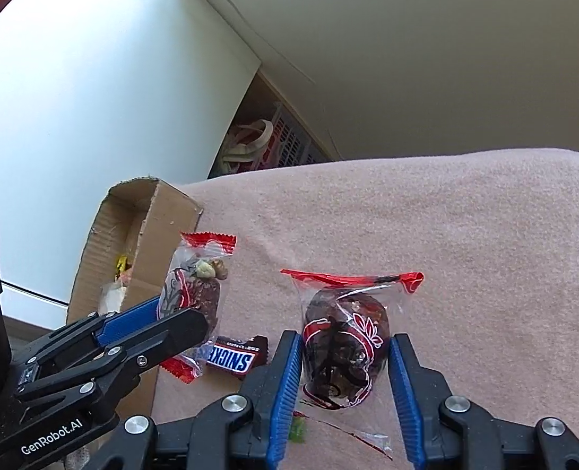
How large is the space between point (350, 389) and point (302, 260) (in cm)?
15.7

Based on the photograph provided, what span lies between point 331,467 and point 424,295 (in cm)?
13.1

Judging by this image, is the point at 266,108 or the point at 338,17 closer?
the point at 338,17

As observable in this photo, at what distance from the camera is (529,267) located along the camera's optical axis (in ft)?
0.506

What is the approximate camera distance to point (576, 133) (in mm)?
502

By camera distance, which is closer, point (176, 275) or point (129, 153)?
point (176, 275)

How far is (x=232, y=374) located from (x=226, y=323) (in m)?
0.053

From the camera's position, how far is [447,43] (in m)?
0.475

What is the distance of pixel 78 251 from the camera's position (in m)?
0.418

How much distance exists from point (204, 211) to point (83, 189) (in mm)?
237

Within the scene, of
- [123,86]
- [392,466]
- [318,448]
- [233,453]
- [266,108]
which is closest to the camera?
[233,453]

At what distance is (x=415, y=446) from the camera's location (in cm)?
6.0

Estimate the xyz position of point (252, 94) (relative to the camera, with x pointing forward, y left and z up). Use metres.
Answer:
(0.802, 0.105, 0.368)

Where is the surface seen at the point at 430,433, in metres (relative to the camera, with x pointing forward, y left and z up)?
(0.060, -0.031, -0.046)

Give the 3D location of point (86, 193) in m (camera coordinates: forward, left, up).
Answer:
(0.427, 0.311, 0.068)

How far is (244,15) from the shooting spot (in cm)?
55.6

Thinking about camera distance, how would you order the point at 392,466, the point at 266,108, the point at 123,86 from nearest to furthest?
the point at 392,466 < the point at 123,86 < the point at 266,108

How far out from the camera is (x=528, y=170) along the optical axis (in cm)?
17.4

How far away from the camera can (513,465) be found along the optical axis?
4.9 centimetres

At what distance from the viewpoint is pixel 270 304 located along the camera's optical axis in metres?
0.253

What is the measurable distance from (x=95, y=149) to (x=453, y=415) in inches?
21.09

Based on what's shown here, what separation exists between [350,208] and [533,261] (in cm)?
13.8
